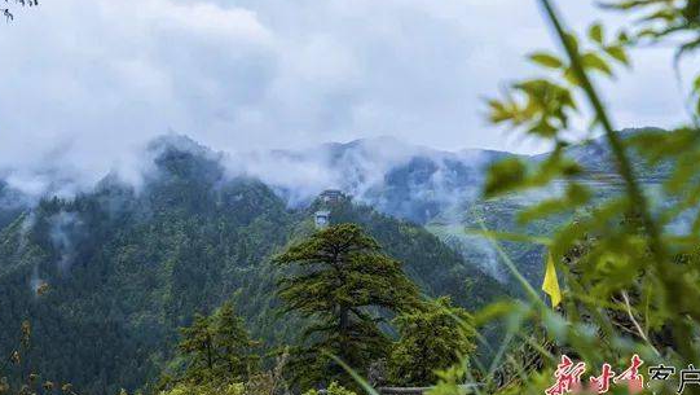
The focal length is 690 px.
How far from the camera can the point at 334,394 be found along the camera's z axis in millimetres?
15086

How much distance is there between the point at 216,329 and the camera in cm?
2782

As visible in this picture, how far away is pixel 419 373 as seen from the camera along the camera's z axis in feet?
67.5

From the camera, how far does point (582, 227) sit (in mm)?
558

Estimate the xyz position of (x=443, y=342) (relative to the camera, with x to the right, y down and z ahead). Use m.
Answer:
(2.71, 4.22, 20.05)

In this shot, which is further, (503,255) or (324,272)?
(324,272)

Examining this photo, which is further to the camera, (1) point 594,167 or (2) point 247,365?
(2) point 247,365

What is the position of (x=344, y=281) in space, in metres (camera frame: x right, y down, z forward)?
(-0.19, 3.01, 24.52)

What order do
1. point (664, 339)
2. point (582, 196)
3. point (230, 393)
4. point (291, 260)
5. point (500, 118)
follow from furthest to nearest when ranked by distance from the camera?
point (291, 260) → point (230, 393) → point (664, 339) → point (500, 118) → point (582, 196)

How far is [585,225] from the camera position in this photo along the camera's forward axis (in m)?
0.55

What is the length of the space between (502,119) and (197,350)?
2890cm

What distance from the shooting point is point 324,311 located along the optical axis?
81.2 ft

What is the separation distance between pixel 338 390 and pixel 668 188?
15.7m

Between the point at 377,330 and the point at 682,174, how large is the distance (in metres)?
24.0

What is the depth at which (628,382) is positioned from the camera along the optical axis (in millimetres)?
946

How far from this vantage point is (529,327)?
8.29ft

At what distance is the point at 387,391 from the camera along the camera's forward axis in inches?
594

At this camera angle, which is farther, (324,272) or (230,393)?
(324,272)

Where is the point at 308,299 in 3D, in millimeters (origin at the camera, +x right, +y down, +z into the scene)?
(-1497, 3683, 24690)

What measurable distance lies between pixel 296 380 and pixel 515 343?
72.1ft

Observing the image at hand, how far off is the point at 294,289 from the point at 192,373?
5.99 meters

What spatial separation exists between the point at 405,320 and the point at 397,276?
11.8 feet

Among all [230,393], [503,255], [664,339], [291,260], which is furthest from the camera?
[291,260]
